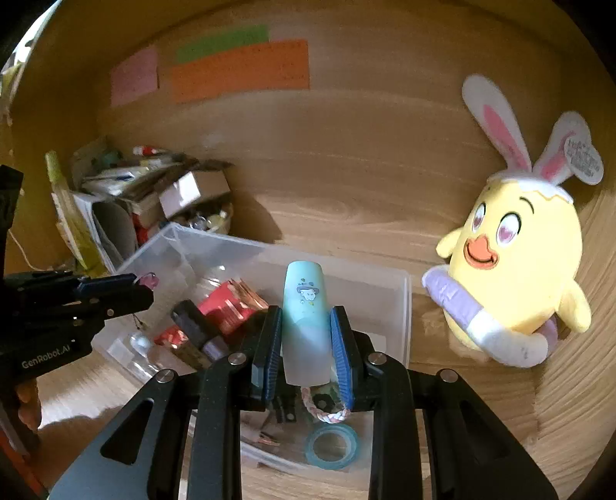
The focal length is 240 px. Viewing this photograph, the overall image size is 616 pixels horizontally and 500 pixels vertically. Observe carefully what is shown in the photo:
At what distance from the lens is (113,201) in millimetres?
230

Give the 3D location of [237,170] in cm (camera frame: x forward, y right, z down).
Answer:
(30.6, -9.2, -11.8)

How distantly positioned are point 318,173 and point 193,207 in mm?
165

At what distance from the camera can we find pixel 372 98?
20.6cm

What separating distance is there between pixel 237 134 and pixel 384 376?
307 mm

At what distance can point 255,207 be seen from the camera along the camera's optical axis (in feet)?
1.095

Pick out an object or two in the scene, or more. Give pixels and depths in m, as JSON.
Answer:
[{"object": "charm", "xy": [148, 280], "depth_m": 0.163}, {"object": "mint tube", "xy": [306, 319], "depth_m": 0.112}]

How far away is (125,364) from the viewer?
6.96 inches

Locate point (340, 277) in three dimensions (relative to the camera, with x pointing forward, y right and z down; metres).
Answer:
(0.206, 0.032, 0.020)

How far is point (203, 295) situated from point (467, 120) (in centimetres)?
36.5

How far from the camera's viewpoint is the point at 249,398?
0.062 meters

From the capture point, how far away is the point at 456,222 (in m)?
0.257

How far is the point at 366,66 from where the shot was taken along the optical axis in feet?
0.608

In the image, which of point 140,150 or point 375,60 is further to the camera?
point 140,150

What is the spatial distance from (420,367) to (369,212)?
0.633 feet

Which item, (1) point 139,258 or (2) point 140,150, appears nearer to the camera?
(1) point 139,258

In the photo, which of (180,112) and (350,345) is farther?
(180,112)

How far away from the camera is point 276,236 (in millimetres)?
351
